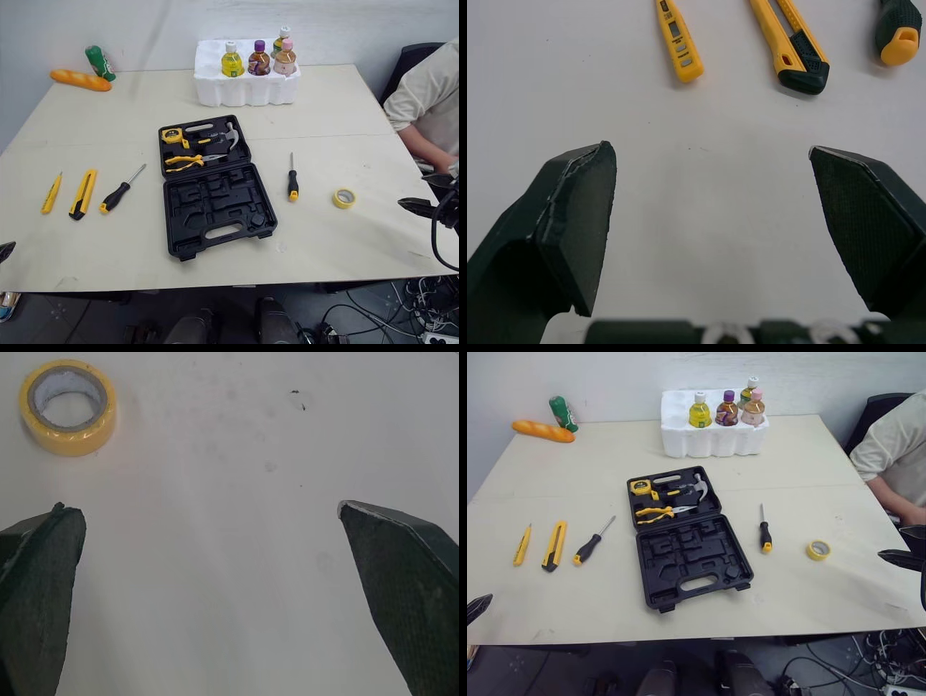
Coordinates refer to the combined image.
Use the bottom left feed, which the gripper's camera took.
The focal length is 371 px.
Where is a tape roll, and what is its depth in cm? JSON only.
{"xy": [69, 406], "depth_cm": 19.2}
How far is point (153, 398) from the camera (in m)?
0.204
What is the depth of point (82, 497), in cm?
17.6
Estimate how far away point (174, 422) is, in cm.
20.1
